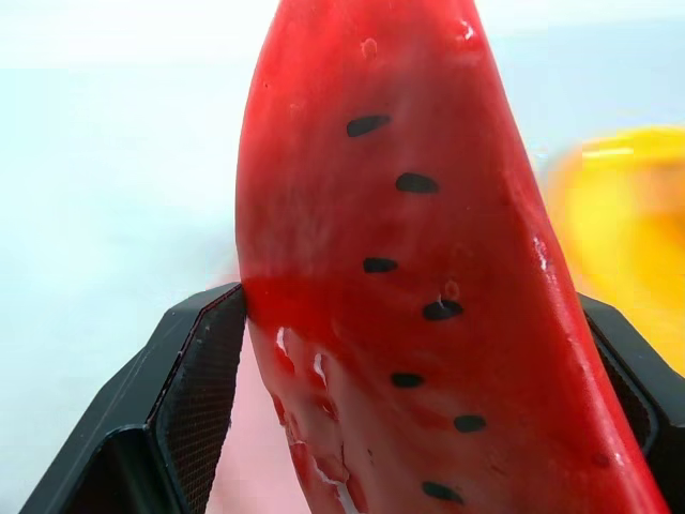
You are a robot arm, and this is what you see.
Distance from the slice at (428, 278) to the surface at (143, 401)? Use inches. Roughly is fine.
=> approx 2 inches
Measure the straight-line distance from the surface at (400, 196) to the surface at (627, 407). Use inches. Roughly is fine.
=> Roughly 2 inches in a straight line.
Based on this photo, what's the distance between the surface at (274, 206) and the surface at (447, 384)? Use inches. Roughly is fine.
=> ~2 inches
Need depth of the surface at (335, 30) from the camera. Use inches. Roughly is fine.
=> Around 3 inches.
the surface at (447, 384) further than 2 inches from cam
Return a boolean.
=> true
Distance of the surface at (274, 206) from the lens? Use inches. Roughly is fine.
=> Roughly 3 inches from the viewpoint.
